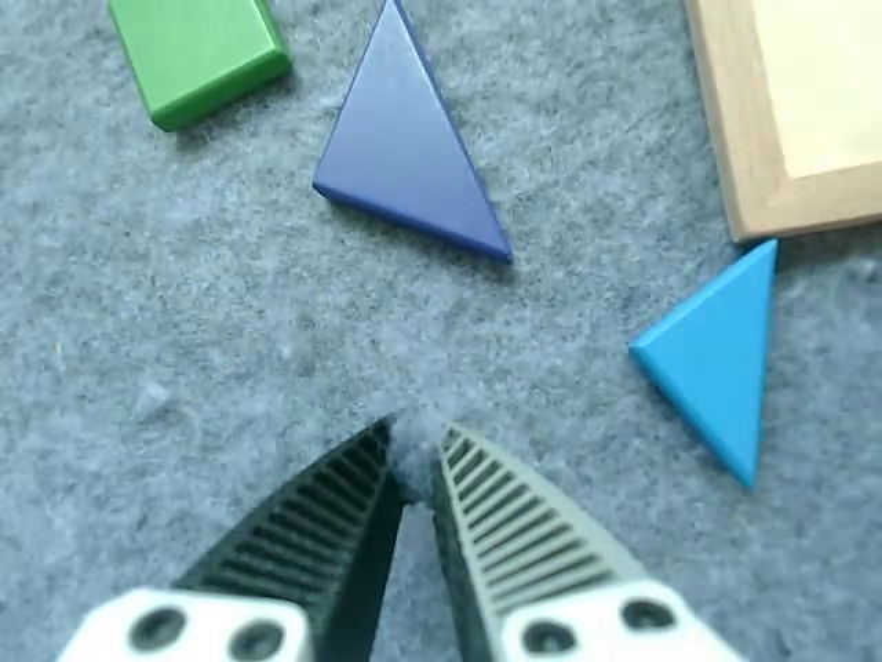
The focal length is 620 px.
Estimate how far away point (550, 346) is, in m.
0.131
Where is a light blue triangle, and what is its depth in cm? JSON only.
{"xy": [717, 350], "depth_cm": 11.7}
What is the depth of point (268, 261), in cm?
14.4
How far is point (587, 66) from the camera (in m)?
0.135
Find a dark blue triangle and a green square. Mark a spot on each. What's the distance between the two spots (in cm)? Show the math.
Dark blue triangle: pixel (405, 144), depth ≈ 13.2 cm
Green square: pixel (199, 47), depth ≈ 14.2 cm
Difference in the image plane ≈ 5.3 cm
Depth difference = 14.2 - 13.2 = 1.0 cm
Distance = sqrt(difference in the image plane^2 + depth difference^2) = sqrt(5.3^2 + 1.0^2) = 5.4 cm
